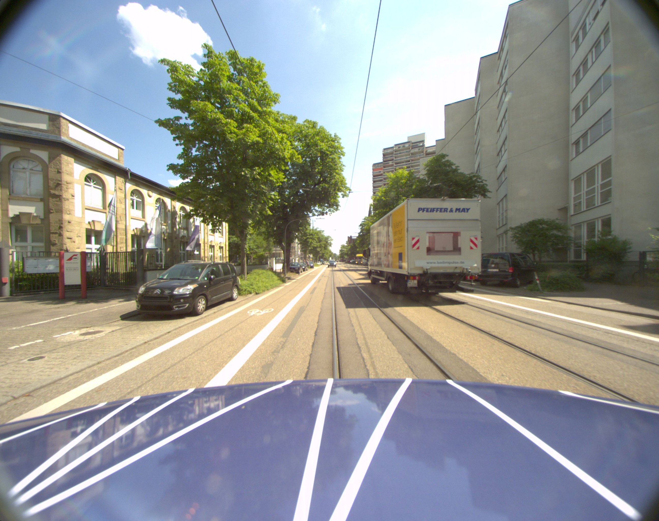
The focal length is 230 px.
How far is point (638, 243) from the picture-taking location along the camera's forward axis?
13.8 metres

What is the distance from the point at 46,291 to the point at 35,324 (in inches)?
244

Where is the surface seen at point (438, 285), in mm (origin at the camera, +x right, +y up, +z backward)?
(3126, -643, -6707)

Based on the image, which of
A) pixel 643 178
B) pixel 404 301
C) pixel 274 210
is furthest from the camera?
pixel 274 210

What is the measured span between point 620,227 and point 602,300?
31.8ft

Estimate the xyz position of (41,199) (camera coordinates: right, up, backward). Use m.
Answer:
(-15.59, 3.42, -12.48)

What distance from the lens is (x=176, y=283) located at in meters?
7.19

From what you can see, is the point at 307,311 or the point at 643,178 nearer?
the point at 307,311

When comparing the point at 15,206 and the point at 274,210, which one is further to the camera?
the point at 274,210

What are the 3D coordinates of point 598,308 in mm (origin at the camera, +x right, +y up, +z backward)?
(8826, -1497, -7629)

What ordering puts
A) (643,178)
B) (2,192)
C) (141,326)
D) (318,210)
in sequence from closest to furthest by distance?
(141,326), (2,192), (643,178), (318,210)

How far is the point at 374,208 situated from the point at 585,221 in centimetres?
2398

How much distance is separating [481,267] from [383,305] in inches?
129

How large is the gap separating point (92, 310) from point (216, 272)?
404 centimetres

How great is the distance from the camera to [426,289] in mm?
6911

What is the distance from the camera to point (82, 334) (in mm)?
5536

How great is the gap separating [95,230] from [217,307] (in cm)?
1234

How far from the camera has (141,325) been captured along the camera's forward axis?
6406 millimetres

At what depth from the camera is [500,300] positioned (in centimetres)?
941

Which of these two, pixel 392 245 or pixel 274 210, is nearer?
pixel 392 245

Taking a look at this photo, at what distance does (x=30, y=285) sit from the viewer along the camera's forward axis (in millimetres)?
9609

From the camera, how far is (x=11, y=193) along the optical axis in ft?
39.2

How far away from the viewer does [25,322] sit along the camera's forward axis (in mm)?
6256
